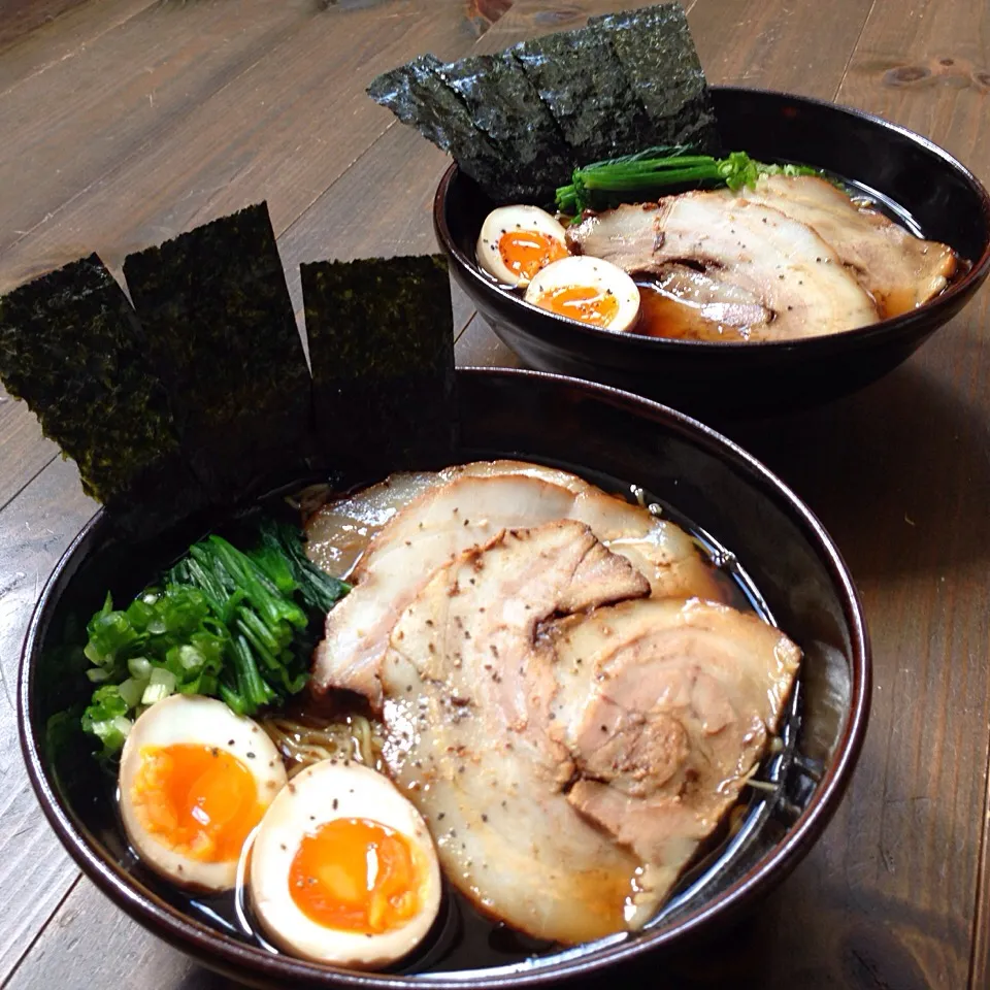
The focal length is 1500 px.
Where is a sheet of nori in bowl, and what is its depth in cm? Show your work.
Location: (227, 350)
Edges: (202, 226), (256, 488)
Apparent size = √((256 − 202)² + (488 − 226)²) = 268 px
True size ≈ 6.7 cm
Distance from the camera = focal length × true size ÷ apparent size = 1500 × 6.7 ÷ 268 = 37.5 cm
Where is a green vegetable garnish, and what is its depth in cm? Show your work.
Location: (209, 632)
Edges: (84, 713), (323, 572)
Apparent size = √((323 − 84)² + (713 − 572)²) = 277 px
True size ≈ 6.6 cm
Distance from the camera = focal length × true size ÷ apparent size = 1500 × 6.6 ÷ 277 = 35.7 cm
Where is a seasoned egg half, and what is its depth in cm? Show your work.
Location: (343, 869)
Edges: (312, 766), (374, 966)
Apparent size = √((374 − 312)² + (966 − 766)²) = 209 px
True size ≈ 4.5 cm
Distance from the camera = focal length × true size ÷ apparent size = 1500 × 4.5 ÷ 209 = 32.3 cm
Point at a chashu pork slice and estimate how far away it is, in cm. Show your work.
Location: (505, 731)
Edges: (487, 546), (527, 932)
Apparent size = √((527 − 487)² + (932 − 546)²) = 388 px
True size ≈ 9.1 cm
Distance from the camera = focal length × true size ÷ apparent size = 1500 × 9.1 ÷ 388 = 35.2 cm
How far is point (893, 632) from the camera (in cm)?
40.1
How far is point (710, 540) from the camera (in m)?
0.40
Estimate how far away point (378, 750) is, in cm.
35.3
